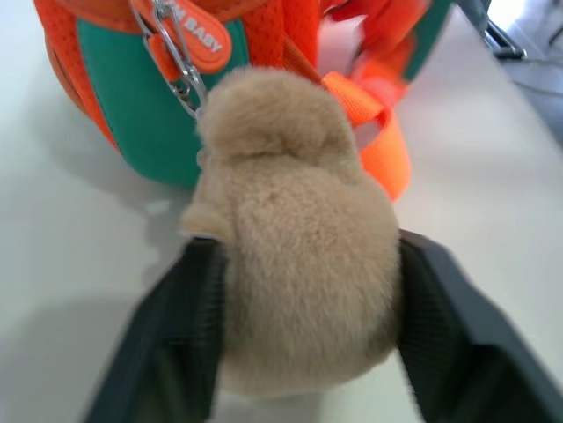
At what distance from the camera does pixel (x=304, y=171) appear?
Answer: I'd estimate 8.8 centimeters.
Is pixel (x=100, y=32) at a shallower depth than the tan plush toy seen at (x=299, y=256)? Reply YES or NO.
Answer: NO
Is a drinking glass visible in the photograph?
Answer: No, none is visible.
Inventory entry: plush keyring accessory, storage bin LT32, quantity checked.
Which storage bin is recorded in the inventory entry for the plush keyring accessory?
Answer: LT32
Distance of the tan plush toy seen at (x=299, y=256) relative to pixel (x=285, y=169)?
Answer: Estimated: 2.4 centimeters.
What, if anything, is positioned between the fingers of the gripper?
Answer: A tan plush toy
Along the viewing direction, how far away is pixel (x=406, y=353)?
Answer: It's about 7.6 centimeters away.
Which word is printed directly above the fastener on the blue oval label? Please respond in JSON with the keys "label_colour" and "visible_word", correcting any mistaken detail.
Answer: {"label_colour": "orange, not blue", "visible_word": "BABY"}
